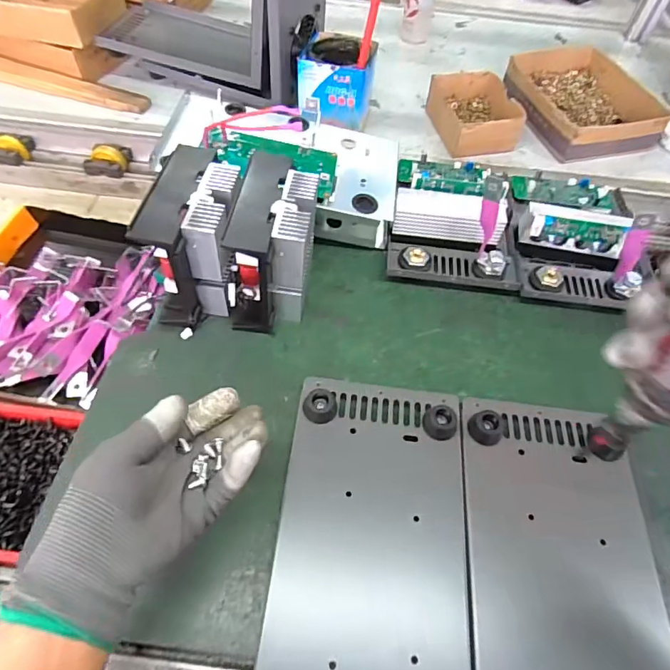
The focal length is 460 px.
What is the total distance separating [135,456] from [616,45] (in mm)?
1139

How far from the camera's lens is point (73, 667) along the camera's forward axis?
0.781 ft

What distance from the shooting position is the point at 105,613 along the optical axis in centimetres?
25.0

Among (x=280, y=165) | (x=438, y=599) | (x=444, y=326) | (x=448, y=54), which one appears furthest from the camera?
(x=448, y=54)

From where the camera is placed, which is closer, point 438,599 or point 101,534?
point 101,534

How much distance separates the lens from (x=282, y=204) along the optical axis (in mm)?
421

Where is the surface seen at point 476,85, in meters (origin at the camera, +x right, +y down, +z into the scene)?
(0.225, -0.396, 0.736)

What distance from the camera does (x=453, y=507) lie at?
38.4 centimetres

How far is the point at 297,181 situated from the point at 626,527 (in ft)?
1.37

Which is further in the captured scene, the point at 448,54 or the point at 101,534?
the point at 448,54

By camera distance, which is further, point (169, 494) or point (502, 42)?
point (502, 42)

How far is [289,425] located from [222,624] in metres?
0.16

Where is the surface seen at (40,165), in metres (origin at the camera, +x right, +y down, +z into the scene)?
(-0.433, -0.250, 0.683)

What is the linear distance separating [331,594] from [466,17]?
1.06 m

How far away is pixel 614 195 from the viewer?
612 millimetres

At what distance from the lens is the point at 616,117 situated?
721 millimetres

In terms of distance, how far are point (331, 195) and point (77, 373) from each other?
0.35 meters

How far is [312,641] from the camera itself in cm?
32.7

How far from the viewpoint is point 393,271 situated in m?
0.52

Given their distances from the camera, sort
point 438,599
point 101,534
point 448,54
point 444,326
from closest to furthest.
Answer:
point 101,534 < point 438,599 < point 444,326 < point 448,54

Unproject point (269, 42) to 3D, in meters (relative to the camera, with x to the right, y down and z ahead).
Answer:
(-0.087, -0.389, 0.616)

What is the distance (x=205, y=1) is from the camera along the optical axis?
890 mm

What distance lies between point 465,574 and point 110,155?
69.1cm
